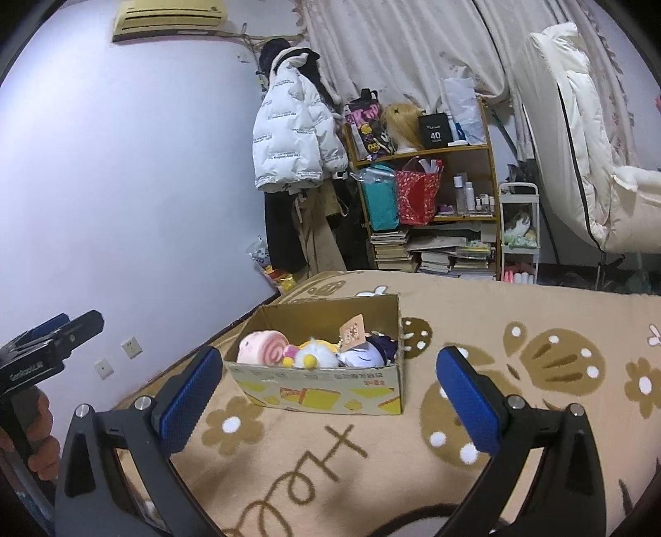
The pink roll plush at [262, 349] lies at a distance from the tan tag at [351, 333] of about 0.12 m.
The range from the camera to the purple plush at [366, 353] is 0.31 m.
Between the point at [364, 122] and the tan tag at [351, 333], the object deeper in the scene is the point at [364, 122].
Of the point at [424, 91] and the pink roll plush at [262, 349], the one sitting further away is the point at [424, 91].
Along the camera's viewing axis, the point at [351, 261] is 1.43 m out.
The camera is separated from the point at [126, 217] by 0.91 m.
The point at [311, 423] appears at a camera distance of 0.32 m.
